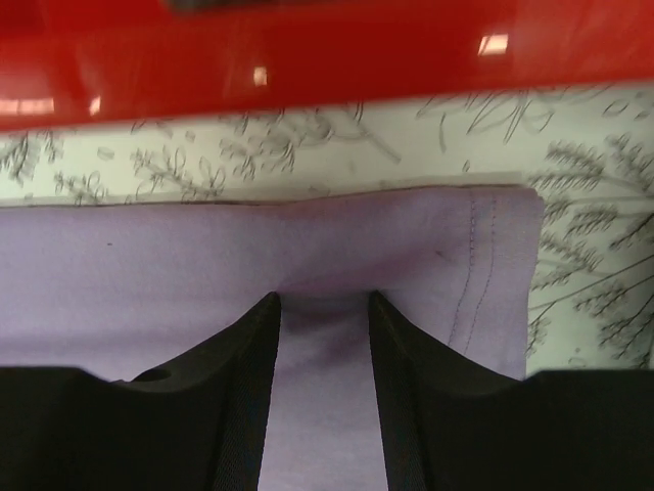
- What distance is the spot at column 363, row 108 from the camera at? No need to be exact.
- 129mm
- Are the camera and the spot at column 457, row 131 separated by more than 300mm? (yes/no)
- No
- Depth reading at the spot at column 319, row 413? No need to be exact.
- 165mm
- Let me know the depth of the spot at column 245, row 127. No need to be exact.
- 134mm
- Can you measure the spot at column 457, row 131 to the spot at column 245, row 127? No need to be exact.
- 70mm
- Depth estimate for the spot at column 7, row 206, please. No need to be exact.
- 150mm
